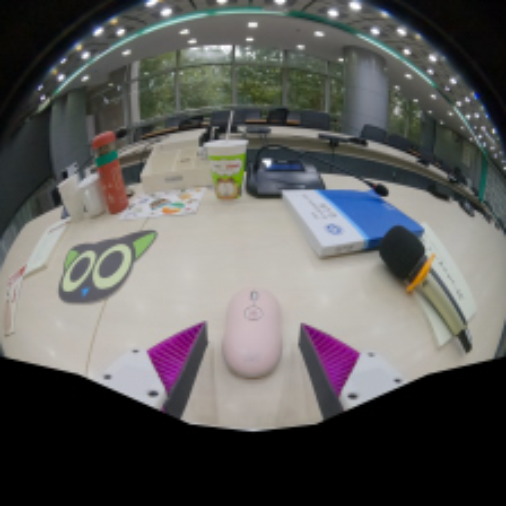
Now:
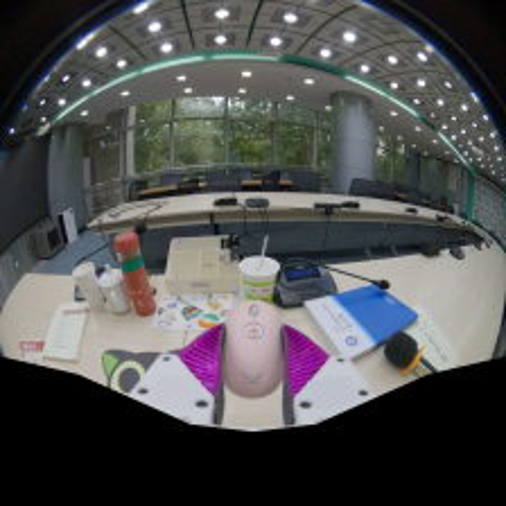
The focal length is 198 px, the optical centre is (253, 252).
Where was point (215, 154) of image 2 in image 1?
[225, 100]
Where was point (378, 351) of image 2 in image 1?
[371, 254]
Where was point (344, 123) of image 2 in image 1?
[356, 74]
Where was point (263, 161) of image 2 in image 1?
[273, 105]
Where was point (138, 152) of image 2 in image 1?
[143, 101]
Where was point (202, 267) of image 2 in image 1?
[178, 163]
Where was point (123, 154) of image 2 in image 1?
[127, 105]
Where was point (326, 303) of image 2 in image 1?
[308, 194]
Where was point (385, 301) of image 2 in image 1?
[382, 206]
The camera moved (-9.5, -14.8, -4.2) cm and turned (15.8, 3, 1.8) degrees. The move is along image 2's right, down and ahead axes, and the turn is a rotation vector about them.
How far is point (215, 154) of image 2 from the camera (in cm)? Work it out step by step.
Same point in image 1: (225, 100)
Lens distortion: too large to triangulate
Depth by eye ≈ 458.7 cm
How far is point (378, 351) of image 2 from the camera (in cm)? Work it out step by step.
Same point in image 1: (371, 254)
Lens distortion: too large to triangulate
Depth by eye ≈ 34.5 cm
